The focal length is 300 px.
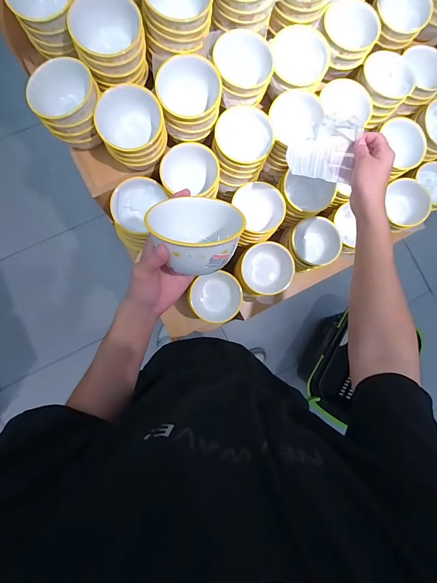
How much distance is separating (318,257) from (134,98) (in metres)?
0.52

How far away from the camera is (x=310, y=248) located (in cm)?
74.7

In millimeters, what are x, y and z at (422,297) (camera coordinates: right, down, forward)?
(1250, 37, 1850)

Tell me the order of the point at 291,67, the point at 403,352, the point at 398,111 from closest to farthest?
the point at 403,352 → the point at 291,67 → the point at 398,111

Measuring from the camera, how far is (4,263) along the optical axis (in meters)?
1.61

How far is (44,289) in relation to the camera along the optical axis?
159.8cm

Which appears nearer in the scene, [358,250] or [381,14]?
[358,250]

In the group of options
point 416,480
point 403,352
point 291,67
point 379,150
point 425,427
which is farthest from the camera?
point 291,67

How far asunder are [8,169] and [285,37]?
1.66m

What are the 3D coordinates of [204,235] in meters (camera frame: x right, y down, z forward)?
(-0.019, -0.075, 0.400)

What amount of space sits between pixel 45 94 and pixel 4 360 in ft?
4.98

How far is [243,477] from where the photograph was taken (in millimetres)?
292

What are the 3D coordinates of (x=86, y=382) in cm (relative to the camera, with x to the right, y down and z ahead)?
(-18.6, 12.8, 42.5)

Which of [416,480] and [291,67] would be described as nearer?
[416,480]

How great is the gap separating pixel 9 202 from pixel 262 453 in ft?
6.27

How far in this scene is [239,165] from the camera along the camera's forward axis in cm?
62.1

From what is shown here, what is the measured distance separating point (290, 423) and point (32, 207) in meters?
1.85

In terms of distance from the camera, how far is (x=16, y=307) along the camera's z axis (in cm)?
160.1

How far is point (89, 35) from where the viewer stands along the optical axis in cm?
51.6

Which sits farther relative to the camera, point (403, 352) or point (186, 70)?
point (186, 70)

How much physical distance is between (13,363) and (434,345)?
2457mm

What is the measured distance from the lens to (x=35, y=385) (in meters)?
1.57

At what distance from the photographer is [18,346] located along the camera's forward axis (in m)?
1.60
